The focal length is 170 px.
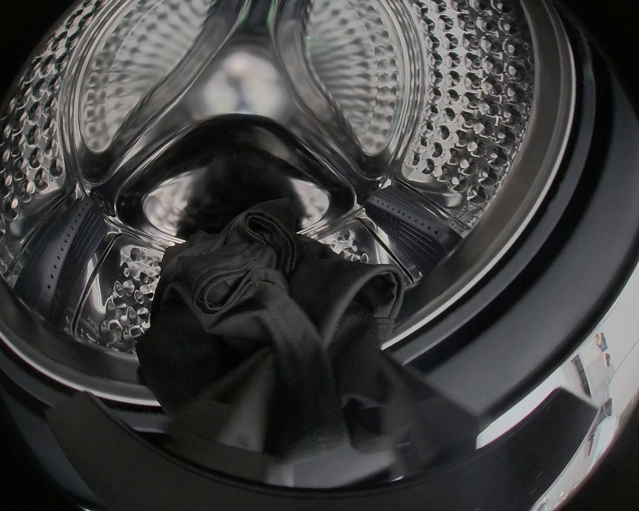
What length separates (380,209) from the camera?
9.51 inches

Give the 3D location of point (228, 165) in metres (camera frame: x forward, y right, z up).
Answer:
(0.184, -0.113, 0.112)

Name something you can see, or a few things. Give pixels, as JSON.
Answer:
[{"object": "washing machine drum", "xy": [466, 100]}]

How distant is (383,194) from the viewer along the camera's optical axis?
261 mm

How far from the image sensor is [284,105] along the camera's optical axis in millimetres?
147

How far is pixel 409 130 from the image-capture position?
225mm

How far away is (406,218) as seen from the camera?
0.663 feet

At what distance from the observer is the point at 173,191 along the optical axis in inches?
7.03

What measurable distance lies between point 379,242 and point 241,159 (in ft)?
0.76

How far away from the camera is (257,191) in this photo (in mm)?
230

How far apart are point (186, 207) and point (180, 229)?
43 millimetres

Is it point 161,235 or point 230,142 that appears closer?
point 230,142

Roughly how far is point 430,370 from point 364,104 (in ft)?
1.01

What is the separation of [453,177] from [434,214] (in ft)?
0.19

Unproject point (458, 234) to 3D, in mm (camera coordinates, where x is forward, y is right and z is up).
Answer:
(182, 176, 27)

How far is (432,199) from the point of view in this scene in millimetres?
218

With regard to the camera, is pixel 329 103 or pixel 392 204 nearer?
pixel 329 103

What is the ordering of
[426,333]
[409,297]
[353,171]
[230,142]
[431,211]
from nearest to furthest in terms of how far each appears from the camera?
[426,333]
[409,297]
[230,142]
[431,211]
[353,171]
